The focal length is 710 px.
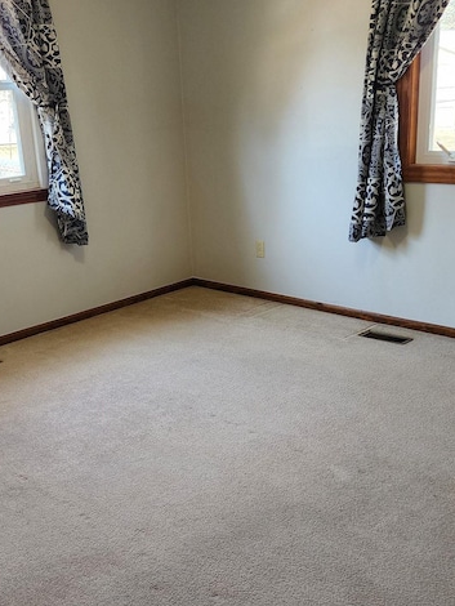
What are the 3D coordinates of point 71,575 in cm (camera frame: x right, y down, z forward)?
(-49, 86, 220)

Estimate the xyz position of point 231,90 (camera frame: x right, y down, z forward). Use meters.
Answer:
(0.02, -1.44, 4.85)

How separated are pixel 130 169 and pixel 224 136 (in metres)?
0.70

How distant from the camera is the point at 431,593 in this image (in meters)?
2.09

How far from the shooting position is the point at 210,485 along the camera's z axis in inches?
106

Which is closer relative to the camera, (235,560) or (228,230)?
(235,560)

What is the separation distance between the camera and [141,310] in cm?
495

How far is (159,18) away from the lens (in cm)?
491

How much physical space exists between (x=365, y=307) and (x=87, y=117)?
7.10 ft

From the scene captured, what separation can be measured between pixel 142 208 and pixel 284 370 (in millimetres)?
1859

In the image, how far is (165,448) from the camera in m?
3.00

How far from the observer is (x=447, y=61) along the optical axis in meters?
3.91

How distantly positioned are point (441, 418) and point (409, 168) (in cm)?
160

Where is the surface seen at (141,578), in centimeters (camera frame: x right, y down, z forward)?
(-27, 86, 218)

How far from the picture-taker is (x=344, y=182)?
14.5ft

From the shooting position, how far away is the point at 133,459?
2.91m

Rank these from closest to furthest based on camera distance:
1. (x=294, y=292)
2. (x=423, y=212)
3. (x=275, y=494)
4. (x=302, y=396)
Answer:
(x=275, y=494) < (x=302, y=396) < (x=423, y=212) < (x=294, y=292)

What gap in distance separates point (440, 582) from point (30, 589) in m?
1.24

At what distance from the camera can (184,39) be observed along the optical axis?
503 cm

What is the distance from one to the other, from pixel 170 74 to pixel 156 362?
2255mm

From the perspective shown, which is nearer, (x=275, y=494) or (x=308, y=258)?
(x=275, y=494)

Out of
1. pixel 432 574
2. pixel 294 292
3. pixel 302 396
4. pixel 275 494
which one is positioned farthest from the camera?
pixel 294 292

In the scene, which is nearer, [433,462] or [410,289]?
[433,462]
